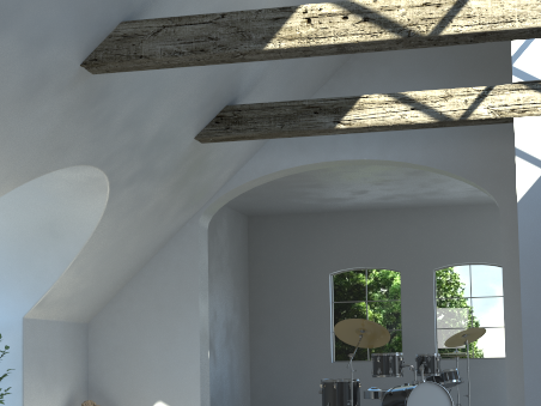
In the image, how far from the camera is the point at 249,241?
1448 cm

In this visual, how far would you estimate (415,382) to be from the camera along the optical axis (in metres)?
11.5

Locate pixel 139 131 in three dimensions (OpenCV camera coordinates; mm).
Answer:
(-876, -477, 7256)

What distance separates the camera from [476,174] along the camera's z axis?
868cm

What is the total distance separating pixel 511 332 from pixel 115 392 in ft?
11.2

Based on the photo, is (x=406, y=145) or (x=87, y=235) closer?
(x=87, y=235)

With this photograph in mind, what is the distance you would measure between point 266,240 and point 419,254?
210cm

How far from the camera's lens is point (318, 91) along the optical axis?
912cm

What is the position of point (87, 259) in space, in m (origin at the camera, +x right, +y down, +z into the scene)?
(-1.40, 0.44, 8.27)

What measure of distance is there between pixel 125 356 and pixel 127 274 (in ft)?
2.35

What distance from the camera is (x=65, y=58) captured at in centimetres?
594

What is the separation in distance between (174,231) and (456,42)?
4.05 meters

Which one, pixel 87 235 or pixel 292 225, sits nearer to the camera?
pixel 87 235

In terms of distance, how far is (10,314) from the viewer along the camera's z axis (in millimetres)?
8258

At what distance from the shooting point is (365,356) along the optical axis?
14.0 metres

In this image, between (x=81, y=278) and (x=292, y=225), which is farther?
(x=292, y=225)

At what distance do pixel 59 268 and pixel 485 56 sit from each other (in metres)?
3.84

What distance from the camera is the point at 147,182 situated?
7994 mm

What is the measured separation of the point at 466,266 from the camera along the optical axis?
45.2 ft

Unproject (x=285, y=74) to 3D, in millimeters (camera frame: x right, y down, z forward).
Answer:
(121, -990, 8347)

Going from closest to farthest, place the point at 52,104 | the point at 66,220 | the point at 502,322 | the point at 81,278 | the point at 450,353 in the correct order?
1. the point at 52,104
2. the point at 66,220
3. the point at 81,278
4. the point at 450,353
5. the point at 502,322

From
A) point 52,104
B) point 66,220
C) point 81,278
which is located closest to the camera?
point 52,104

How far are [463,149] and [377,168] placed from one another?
246 centimetres
